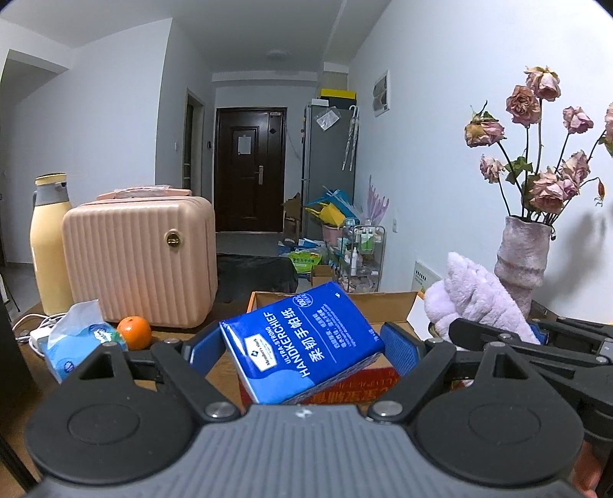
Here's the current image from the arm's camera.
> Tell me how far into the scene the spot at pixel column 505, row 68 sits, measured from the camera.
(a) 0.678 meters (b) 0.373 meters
(a) 0.678 meters
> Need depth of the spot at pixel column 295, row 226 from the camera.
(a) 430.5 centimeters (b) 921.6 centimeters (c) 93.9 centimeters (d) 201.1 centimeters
(a) 430.5 centimeters
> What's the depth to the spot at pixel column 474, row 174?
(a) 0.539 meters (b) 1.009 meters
(b) 1.009 meters
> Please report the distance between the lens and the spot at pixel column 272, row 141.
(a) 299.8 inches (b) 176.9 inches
(b) 176.9 inches
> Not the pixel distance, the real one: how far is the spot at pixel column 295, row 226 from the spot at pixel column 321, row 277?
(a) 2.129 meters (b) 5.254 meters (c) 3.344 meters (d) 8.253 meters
(a) 2.129 meters
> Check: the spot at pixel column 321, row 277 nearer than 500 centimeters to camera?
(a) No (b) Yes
(b) Yes
